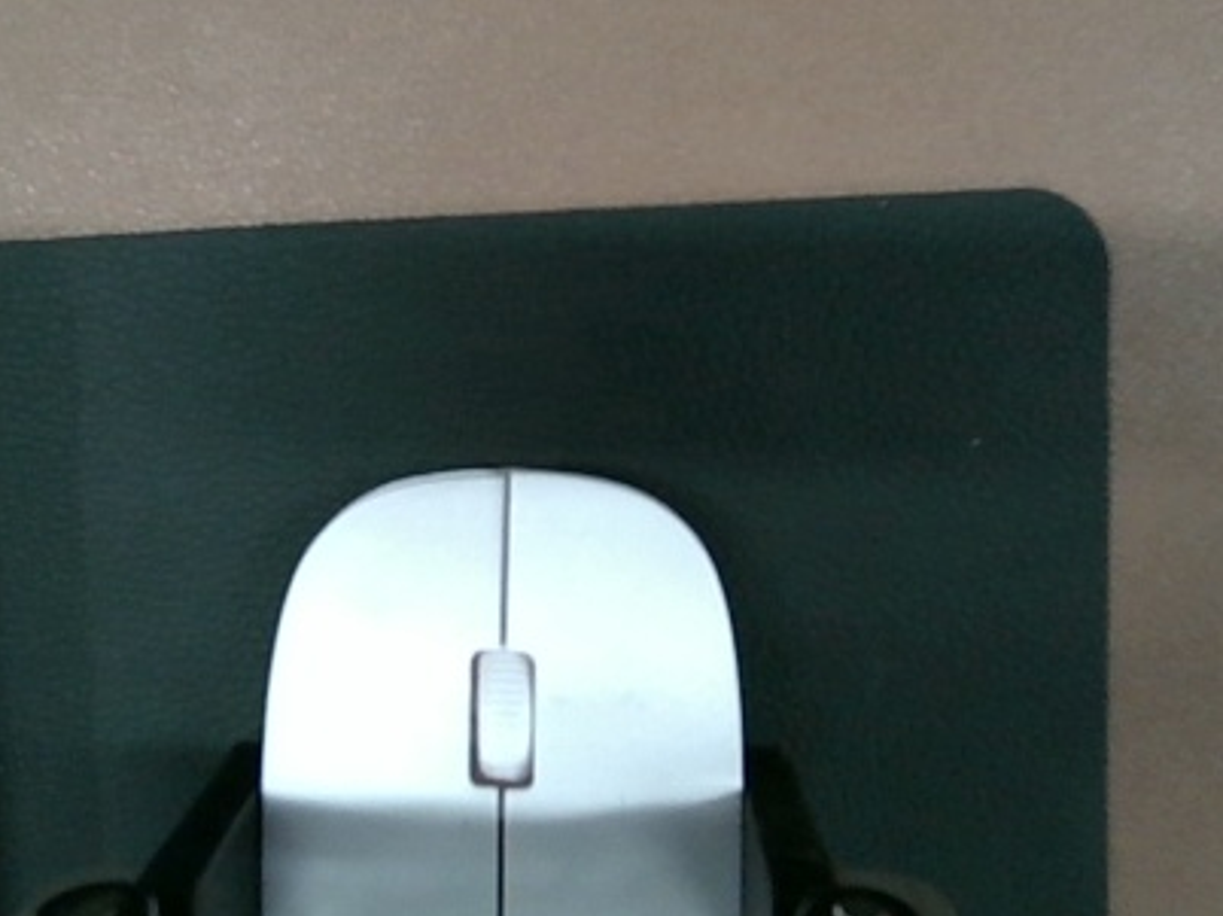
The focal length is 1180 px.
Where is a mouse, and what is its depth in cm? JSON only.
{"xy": [500, 728], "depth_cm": 14.0}
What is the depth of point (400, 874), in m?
0.14
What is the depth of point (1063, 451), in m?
0.16
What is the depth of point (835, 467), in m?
0.16
